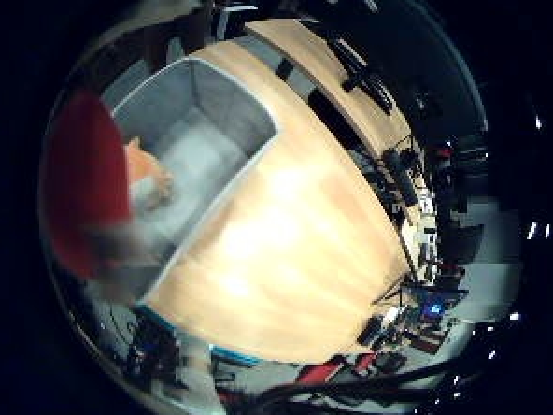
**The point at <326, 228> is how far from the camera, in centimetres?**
About 40.3 cm

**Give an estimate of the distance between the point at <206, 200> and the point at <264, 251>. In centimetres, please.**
About 17.9 cm

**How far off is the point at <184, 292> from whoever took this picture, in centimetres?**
About 27.8 cm

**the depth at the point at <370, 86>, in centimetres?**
About 38.4 cm

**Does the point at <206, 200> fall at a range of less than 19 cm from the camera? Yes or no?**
No

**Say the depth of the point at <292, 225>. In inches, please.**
About 14.5 in

